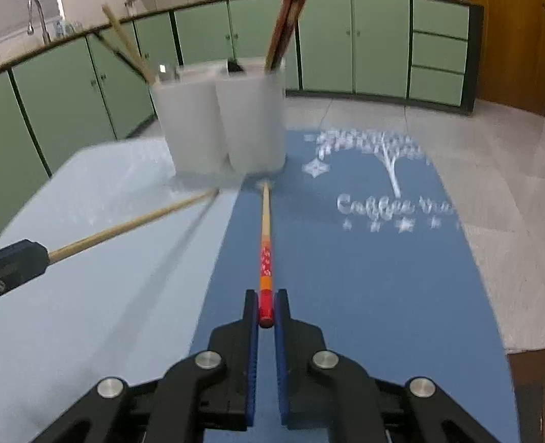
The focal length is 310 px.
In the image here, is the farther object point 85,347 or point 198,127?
point 198,127

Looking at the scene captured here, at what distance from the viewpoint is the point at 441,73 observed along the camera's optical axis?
5.319 feet

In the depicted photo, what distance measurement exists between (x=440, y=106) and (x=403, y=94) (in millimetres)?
274

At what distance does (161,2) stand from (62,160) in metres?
2.00

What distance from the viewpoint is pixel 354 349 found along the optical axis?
191 mm

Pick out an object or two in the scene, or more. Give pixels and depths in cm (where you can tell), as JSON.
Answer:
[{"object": "brown chair seat", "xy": [544, 406]}, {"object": "red-patterned chopstick", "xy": [264, 242]}, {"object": "white cups", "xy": [224, 122], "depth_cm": 33.3}]

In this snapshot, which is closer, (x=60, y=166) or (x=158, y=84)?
(x=158, y=84)

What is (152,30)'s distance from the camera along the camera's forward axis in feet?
5.81

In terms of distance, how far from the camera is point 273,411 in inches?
6.48

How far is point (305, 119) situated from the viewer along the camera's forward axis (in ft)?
5.79

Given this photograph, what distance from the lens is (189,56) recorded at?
2.11m

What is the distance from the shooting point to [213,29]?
1.91m

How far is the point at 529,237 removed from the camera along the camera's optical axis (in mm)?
895

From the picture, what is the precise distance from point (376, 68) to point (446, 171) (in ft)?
3.05

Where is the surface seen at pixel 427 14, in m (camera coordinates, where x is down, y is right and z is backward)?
(-1.246, 0.944, -1.402)

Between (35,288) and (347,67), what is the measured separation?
6.741ft

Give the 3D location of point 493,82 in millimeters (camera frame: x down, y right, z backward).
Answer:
(-1134, 1816, -1901)

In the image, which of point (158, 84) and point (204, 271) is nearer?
point (204, 271)
